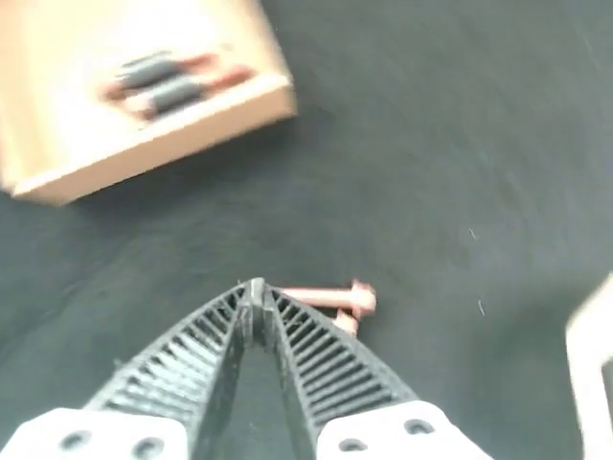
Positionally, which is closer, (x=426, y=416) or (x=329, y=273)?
(x=426, y=416)

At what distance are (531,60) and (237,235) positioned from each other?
0.664ft

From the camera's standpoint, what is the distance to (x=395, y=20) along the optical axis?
0.269 metres

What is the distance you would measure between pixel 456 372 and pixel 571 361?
6.0cm

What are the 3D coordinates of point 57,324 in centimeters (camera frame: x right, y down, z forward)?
(-13.8, 5.8, 25.3)

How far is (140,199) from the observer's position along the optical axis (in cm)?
26.0

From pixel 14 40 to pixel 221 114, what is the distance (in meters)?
0.165

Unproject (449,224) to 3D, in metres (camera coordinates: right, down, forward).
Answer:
(0.086, 0.001, 0.246)

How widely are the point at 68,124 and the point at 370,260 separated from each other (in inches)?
7.87

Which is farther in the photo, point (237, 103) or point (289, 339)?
point (237, 103)

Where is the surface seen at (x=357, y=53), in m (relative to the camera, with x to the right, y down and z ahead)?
(0.037, -0.104, 0.267)

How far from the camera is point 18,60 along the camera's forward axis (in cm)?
27.6

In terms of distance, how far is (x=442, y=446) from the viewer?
0.072 meters

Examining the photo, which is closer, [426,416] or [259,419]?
[426,416]

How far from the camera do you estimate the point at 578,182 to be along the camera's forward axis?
0.245 meters

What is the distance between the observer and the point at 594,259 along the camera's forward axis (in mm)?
237

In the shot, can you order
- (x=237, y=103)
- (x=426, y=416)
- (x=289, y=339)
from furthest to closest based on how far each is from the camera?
(x=237, y=103) > (x=289, y=339) > (x=426, y=416)

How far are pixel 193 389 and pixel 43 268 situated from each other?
0.706 ft

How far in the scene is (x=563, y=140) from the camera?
0.821 ft

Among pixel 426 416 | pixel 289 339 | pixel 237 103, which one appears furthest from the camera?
pixel 237 103

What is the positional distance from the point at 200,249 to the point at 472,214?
0.156 m

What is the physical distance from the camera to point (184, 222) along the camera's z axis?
256 mm

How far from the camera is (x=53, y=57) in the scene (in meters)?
0.276
